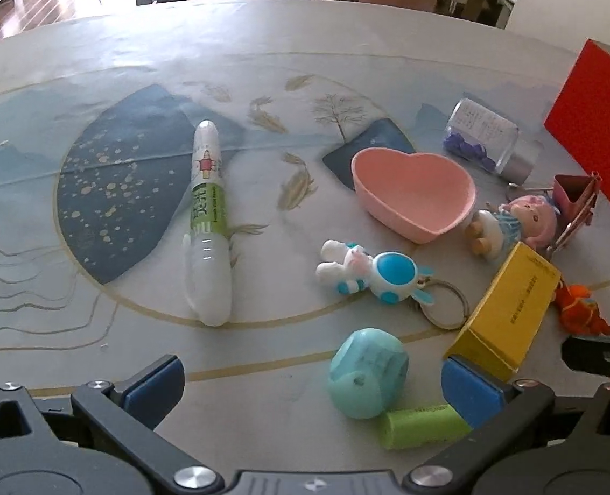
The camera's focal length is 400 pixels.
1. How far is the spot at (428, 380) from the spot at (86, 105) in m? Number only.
0.307
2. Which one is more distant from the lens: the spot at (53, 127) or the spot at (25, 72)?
spot at (25, 72)
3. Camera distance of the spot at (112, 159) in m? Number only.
0.238
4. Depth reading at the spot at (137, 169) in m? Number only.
0.234
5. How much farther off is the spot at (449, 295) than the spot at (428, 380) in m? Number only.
0.031
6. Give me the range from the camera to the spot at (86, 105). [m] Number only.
0.274
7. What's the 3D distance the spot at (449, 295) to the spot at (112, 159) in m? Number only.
0.221
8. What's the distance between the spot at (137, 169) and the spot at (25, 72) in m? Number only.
0.234
